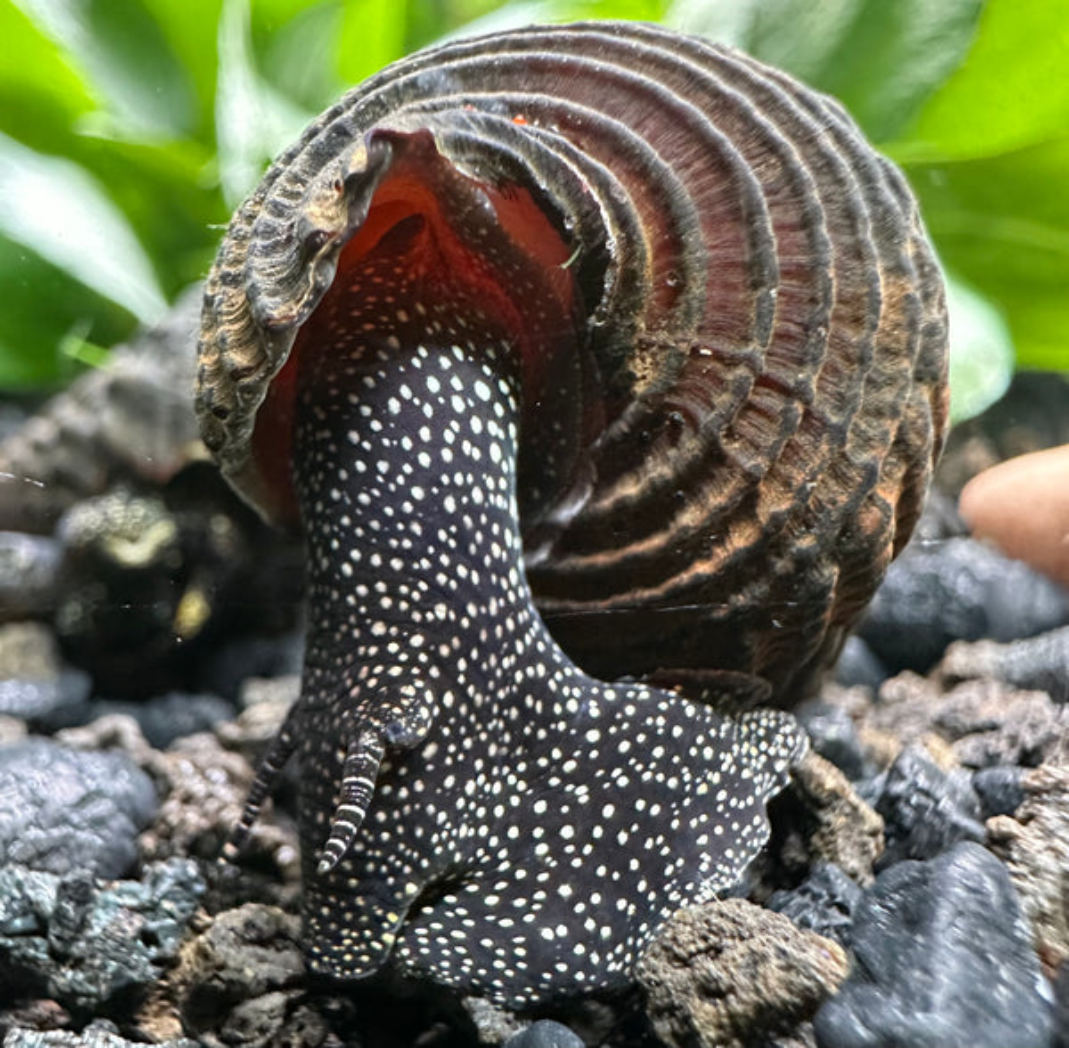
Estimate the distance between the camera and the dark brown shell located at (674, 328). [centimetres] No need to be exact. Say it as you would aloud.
Six centimetres.
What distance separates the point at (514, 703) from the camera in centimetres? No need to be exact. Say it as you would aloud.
Six centimetres.
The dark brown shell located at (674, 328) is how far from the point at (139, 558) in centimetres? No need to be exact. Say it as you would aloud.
Three centimetres.
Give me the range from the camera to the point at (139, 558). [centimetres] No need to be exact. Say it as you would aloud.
Eight centimetres.
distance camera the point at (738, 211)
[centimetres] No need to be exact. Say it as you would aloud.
Six centimetres.
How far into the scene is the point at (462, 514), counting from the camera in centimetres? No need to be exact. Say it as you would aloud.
Six centimetres.
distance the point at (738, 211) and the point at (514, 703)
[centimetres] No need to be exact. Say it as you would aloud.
Two centimetres.
